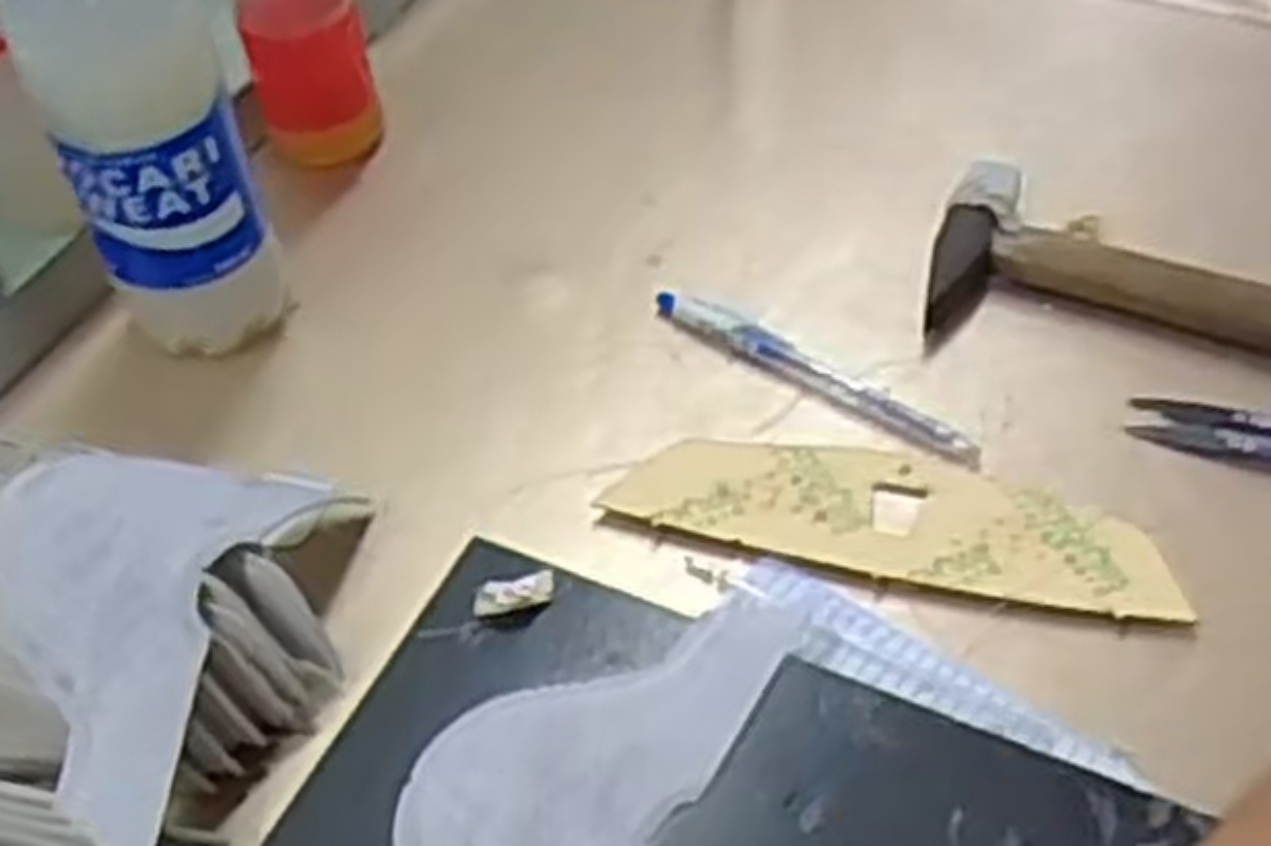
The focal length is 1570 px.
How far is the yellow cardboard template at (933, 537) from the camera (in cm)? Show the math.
Edge pixels: (595, 503), (1195, 609)
Actual span ≈ 20.5 cm
Apparent span = √((1195 − 595)² + (609 − 503)²) = 609 px
Depth = focal length × actual span / apparent span = 1570 × 20.5 / 609 = 52.8 cm
